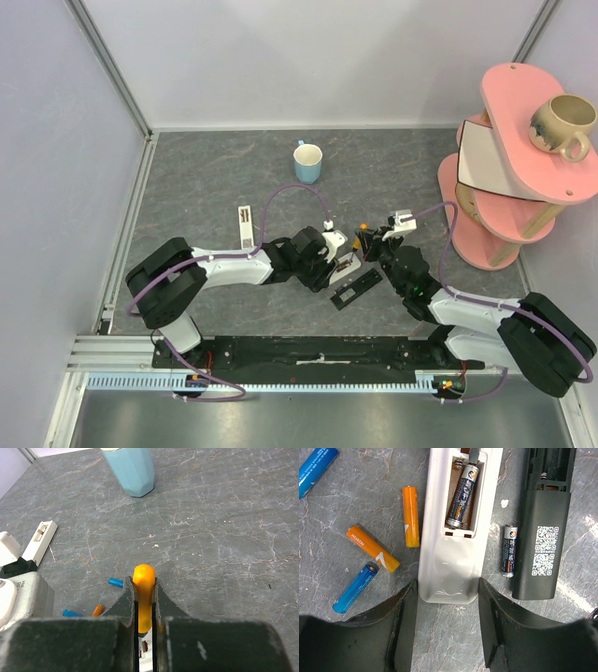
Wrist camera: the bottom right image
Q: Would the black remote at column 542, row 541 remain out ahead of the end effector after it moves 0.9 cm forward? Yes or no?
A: Yes.
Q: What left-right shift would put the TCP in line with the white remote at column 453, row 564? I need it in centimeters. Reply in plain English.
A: Probably 0.4 cm to the right.
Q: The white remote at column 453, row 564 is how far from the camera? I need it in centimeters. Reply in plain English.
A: Looks like 13.5 cm.
